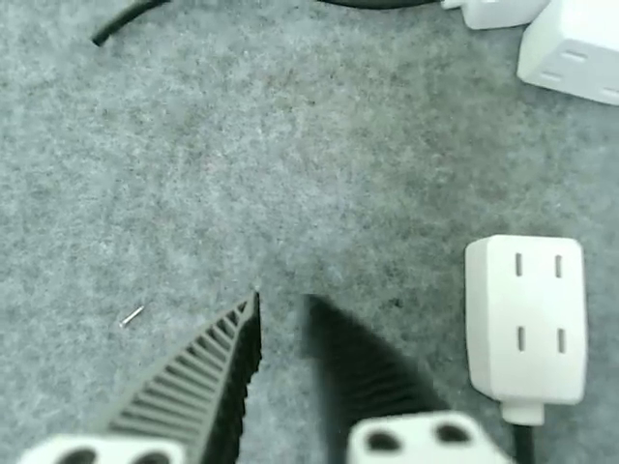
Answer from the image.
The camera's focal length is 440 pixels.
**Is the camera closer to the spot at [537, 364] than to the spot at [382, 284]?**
yes

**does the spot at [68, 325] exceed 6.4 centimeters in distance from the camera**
yes

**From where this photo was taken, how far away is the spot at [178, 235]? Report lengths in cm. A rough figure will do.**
15 centimeters

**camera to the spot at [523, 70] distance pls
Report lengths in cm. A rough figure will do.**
15 centimeters

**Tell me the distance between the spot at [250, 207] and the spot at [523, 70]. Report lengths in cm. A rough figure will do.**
11 centimeters

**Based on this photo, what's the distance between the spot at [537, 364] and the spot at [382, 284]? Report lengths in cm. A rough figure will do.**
5 centimeters

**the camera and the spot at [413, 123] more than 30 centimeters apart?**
no

